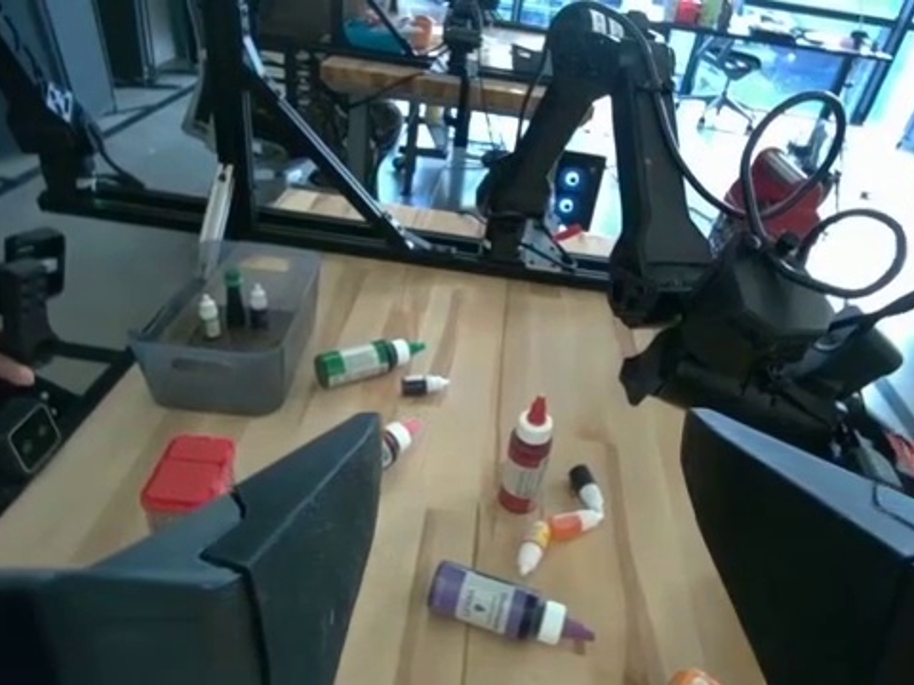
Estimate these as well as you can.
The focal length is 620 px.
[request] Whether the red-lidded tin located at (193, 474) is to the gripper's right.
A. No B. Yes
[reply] A.
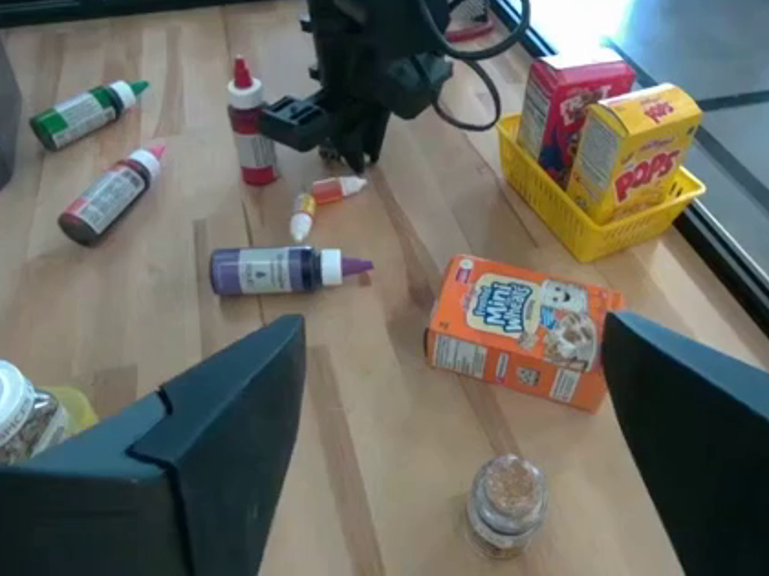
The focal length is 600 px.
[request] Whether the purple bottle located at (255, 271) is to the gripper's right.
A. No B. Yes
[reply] A.
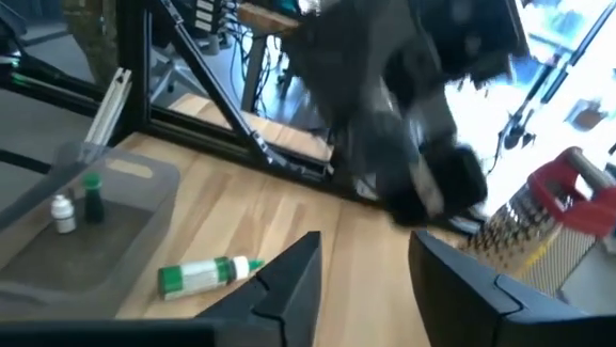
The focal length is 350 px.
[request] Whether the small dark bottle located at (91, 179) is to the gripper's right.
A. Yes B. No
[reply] B.
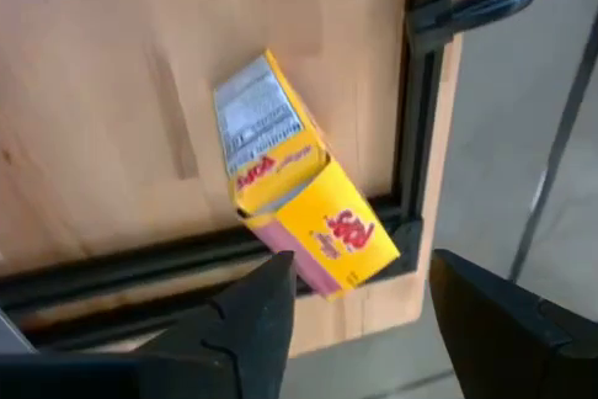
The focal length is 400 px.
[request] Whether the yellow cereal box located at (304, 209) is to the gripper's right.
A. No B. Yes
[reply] A.
